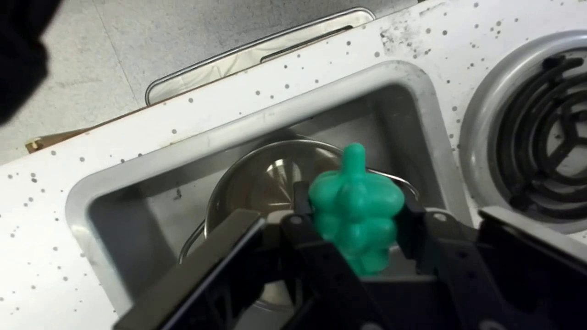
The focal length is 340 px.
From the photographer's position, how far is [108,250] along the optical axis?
0.750 ft

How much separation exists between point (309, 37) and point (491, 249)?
256mm

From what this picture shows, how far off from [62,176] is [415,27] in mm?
235

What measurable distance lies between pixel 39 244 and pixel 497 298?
257 mm

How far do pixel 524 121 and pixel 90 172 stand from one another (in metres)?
0.269

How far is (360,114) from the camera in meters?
0.268

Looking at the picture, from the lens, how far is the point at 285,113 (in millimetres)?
207

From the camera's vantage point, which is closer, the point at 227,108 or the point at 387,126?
the point at 227,108

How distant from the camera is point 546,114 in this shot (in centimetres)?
20.3

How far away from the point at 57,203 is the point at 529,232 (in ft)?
0.825

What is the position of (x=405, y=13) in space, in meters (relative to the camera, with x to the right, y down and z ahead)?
(0.067, -0.090, 0.200)

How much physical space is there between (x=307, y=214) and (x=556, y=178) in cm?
17.7

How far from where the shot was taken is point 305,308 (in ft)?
0.283

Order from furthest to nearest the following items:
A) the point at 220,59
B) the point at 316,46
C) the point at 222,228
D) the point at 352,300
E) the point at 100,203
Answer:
the point at 220,59 > the point at 100,203 > the point at 316,46 > the point at 222,228 > the point at 352,300

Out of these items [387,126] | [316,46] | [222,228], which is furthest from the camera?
[387,126]

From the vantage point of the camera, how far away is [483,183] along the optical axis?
216mm

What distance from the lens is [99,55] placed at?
2.380 ft

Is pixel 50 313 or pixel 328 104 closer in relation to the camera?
pixel 328 104

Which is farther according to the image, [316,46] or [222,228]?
[316,46]

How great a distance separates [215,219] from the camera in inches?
9.75

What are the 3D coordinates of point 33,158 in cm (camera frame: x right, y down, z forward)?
(-15.9, -0.4, 20.7)

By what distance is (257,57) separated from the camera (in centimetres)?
31.9

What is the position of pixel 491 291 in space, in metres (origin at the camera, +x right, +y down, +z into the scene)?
(0.049, 0.031, 0.082)
